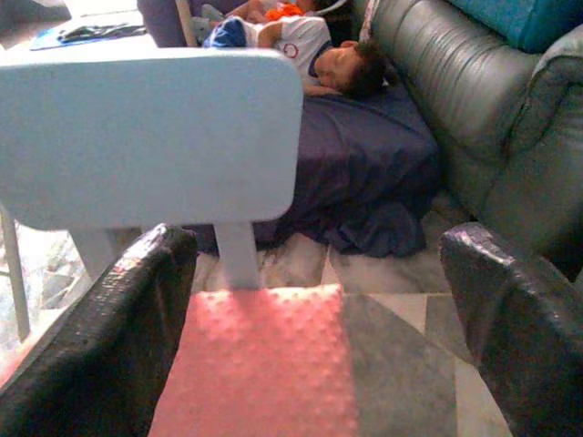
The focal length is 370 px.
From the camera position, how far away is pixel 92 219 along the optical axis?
428 mm

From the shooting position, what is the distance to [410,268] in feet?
2.96

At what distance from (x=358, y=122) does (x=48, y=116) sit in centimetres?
73.6

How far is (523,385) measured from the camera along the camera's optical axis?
0.07 meters

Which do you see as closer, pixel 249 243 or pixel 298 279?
pixel 249 243

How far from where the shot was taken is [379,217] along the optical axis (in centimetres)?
94.2

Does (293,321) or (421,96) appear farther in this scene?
(421,96)

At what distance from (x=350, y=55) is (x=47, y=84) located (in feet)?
2.73

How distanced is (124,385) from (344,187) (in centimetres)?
87.0

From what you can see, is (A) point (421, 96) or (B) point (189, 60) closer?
(B) point (189, 60)

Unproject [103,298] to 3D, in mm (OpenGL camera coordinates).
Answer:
(-33, -14, -64)

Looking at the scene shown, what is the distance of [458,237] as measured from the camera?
0.305 feet

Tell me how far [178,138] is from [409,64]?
0.84 meters

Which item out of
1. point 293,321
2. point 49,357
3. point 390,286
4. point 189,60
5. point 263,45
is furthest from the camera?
point 263,45

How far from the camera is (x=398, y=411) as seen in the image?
2.314 ft

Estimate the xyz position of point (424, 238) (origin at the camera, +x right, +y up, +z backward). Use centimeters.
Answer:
(33.8, -5.4, -93.8)

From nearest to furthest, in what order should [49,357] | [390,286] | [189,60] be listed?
1. [49,357]
2. [189,60]
3. [390,286]

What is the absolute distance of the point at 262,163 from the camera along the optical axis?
0.39 metres

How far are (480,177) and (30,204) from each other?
0.85m

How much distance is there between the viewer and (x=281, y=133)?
0.38 metres

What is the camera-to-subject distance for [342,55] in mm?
1022

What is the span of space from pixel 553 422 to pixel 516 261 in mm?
29

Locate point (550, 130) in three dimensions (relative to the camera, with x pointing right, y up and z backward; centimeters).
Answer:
(45.6, 15.3, -64.7)
